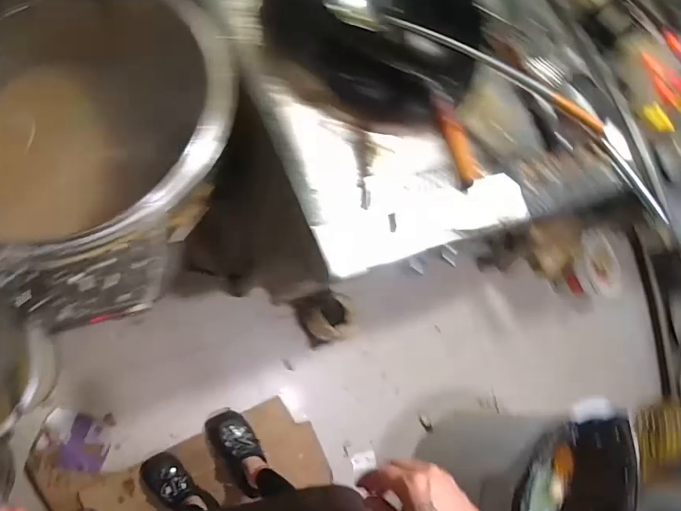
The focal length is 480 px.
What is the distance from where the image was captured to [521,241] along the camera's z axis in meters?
1.588

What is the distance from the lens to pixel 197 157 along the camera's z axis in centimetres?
62.7

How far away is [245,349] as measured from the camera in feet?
4.486

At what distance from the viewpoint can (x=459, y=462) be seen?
1.481 m

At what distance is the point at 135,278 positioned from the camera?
0.579 meters

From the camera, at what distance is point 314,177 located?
72.7cm

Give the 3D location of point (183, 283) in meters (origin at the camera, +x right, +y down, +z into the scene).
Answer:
(-0.445, 0.077, 1.319)

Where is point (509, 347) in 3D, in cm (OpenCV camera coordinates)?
(63.1, 30.2, 167.4)

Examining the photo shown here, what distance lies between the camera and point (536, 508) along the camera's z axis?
1.159 metres

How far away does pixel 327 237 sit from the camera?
675mm

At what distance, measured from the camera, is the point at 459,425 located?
1.533 metres
